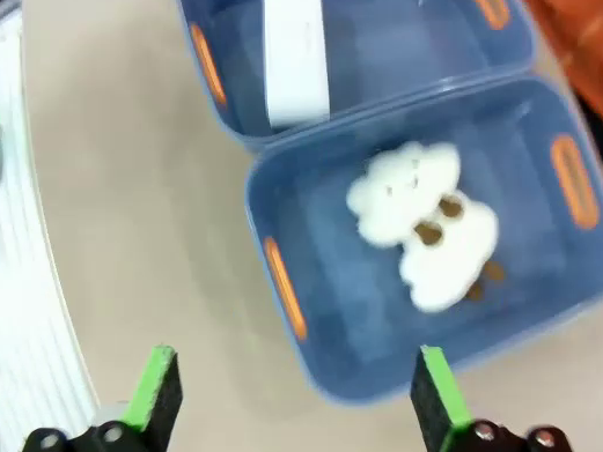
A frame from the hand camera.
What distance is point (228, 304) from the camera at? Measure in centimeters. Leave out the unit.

38.0

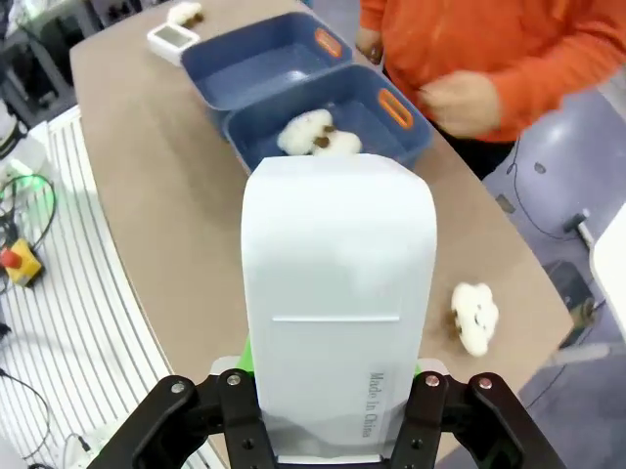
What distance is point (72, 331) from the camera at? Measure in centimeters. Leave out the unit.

58.6

